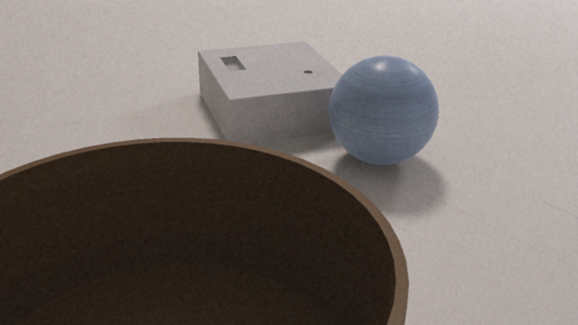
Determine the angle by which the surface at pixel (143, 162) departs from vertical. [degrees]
~0°
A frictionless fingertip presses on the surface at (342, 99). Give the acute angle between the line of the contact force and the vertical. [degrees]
~66°
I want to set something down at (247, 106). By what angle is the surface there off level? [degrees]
~90°
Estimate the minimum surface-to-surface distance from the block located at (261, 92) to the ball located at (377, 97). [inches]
~0.3 inches
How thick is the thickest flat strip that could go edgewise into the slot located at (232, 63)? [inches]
~0.4 inches
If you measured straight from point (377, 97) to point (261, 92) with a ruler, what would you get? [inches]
~2.5 inches
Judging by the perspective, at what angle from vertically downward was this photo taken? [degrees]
~61°
